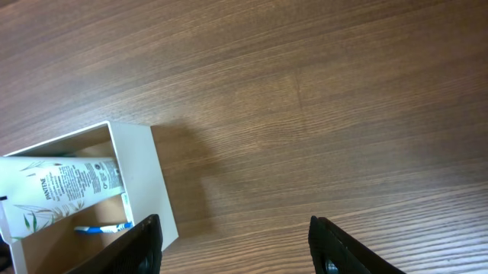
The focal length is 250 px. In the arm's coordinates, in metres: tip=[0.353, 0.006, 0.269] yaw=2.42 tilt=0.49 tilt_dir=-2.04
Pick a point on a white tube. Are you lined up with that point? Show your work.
White tube: pixel (51, 186)
Spot straight below the gripper: (266, 167)
Gap right in the picture ≈ -0.203 m
Gap up in the picture ≈ -0.010 m
Picture right, in the arm's axes = (cos(yaw), sin(yaw)) = (cos(2.42), sin(2.42)) = (-0.751, 0.661)
Picture up, in the arm's axes = (-sin(yaw), cos(yaw)) = (-0.661, -0.751)
Move = gap right × picture right + gap up × picture up = -0.203 × (-0.751, 0.661) + (-0.010) × (-0.661, -0.751) = (0.159, -0.127) m
Goal = tip + move = (0.353, 0.006) + (0.159, -0.127) = (0.512, -0.121) m
Distance to move = √(0.159² + (-0.127)²) = 0.203 m
Lined up (within 0.02 m)? 0.203 ≥ 0.02, so no
